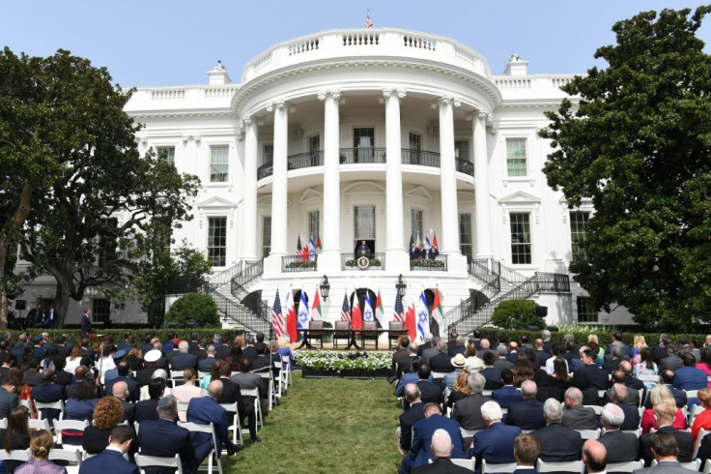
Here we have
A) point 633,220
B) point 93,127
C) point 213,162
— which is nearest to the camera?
point 633,220

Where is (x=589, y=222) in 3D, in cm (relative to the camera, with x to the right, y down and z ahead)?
(973, -62, 2314)

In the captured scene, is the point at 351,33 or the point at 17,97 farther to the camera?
the point at 351,33

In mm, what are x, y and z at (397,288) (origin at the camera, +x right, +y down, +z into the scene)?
(1866, 2295, 24734)

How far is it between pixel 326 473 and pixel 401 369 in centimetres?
451

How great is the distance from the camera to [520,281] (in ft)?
95.6

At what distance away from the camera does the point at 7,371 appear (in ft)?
28.8

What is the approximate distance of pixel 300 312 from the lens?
2208cm

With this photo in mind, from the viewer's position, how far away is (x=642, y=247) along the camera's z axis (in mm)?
19703

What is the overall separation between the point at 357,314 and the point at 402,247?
4.68 metres

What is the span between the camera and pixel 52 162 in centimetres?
2023

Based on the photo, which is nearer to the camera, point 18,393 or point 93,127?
point 18,393

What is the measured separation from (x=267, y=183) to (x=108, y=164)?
7.94 m

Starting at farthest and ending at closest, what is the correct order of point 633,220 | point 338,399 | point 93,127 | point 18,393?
point 93,127, point 633,220, point 338,399, point 18,393

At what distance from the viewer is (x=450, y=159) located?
2739 centimetres

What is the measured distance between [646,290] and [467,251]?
486 inches

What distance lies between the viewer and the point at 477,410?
6555 mm

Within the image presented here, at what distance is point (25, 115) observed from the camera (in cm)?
2084

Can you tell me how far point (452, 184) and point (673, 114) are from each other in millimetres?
10548

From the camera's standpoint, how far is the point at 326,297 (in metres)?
24.8

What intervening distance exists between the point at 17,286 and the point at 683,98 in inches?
1022

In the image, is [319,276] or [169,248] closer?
[319,276]

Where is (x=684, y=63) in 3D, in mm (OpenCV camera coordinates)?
(11524, -6075, 19516)
